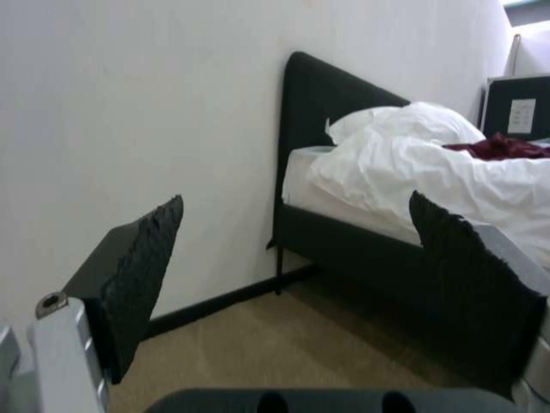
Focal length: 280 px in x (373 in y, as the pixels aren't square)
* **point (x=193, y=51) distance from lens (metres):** 0.928
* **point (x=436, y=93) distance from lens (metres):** 2.395
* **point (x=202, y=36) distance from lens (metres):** 0.943
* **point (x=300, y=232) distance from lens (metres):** 1.214
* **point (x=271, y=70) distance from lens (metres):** 1.158
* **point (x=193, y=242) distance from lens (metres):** 1.029
